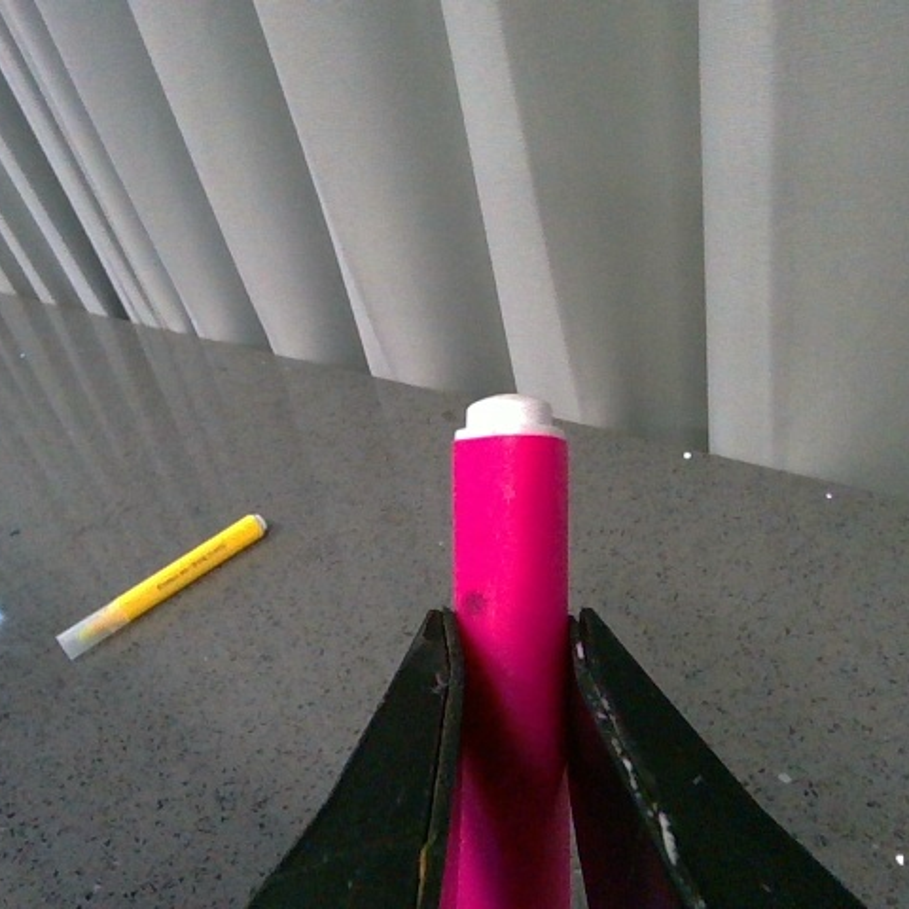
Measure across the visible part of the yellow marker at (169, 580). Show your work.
True span ≈ 13.8 cm
Edge pixels: (63, 650), (264, 519)
Span in the image = sqrt((264 - 63)^2 + (650 - 519)^2) = 240 px
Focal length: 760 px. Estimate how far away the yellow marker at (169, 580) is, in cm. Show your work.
Depth = focal length * true span / span in the image = 760 * 13.8 / 240 = 43.7 cm
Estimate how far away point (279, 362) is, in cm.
73.3
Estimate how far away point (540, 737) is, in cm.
8.7
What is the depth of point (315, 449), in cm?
57.0
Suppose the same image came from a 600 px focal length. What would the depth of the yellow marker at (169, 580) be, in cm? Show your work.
Depth = focal length * true span / span in the image = 600 * 13.8 / 240 = 34.5 cm
